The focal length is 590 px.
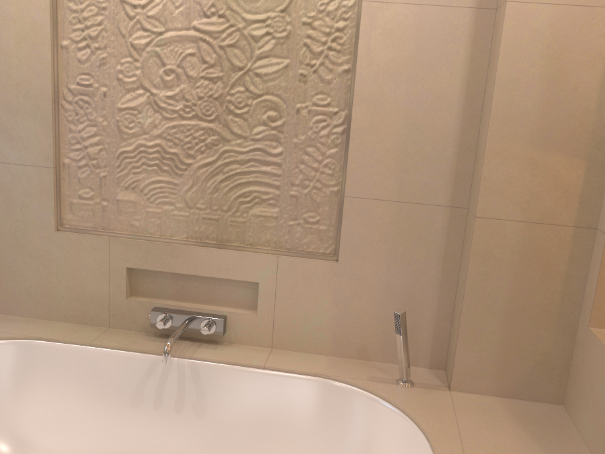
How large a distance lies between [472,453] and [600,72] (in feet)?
3.78

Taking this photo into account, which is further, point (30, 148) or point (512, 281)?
point (30, 148)

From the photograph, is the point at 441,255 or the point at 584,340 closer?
the point at 584,340

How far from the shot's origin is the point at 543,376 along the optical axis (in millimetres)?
1910

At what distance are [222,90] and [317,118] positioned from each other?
0.35m

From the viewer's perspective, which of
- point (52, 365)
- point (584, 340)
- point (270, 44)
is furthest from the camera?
point (52, 365)

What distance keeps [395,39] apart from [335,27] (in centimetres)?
20

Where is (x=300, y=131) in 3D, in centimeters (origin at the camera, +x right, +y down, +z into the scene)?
(-1, -33, 203)

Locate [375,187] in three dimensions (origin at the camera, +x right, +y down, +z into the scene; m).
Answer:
(0.25, -0.14, 2.01)

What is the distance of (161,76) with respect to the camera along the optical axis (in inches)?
81.0

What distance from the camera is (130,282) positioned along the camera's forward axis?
2.25 metres

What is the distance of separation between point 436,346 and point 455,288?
228mm

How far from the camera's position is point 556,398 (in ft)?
6.30

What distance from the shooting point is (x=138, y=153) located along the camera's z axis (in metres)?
2.13

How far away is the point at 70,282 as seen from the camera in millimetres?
2245

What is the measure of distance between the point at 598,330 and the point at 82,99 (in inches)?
74.2

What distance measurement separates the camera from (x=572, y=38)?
5.55 feet

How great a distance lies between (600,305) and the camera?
5.78ft

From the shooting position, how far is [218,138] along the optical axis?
2079 mm

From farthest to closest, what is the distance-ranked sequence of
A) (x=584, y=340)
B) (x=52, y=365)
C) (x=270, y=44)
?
1. (x=52, y=365)
2. (x=270, y=44)
3. (x=584, y=340)

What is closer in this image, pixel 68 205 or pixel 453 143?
pixel 453 143

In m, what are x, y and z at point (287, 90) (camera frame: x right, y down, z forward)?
(-0.05, -0.47, 2.01)

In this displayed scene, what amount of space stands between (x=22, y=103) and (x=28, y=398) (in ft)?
3.47
